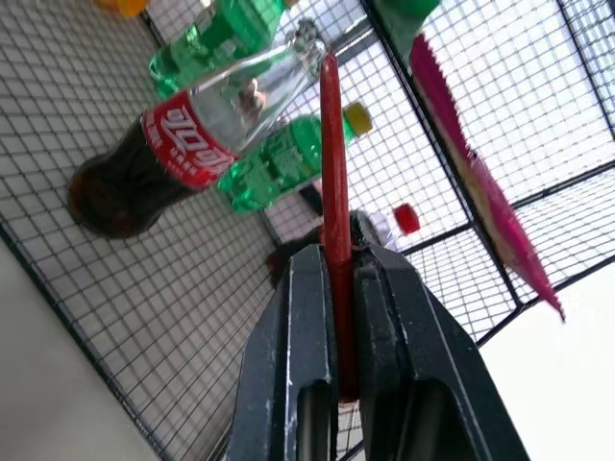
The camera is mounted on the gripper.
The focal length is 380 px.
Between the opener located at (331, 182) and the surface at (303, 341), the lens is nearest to the surface at (303, 341).
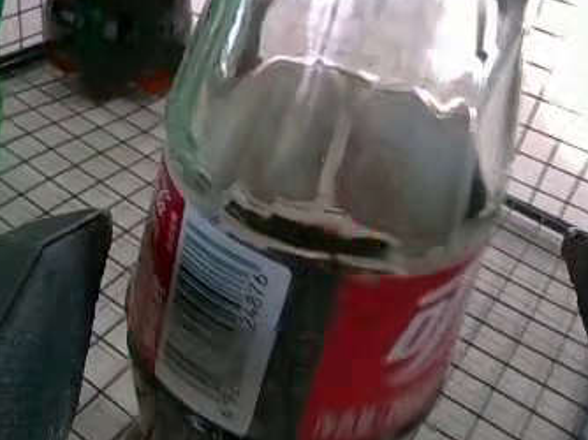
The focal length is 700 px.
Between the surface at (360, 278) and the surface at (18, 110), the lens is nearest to the surface at (360, 278).
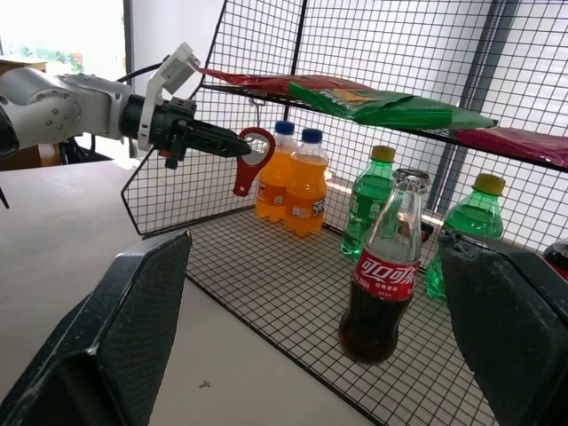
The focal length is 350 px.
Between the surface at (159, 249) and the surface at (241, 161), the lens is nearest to the surface at (159, 249).
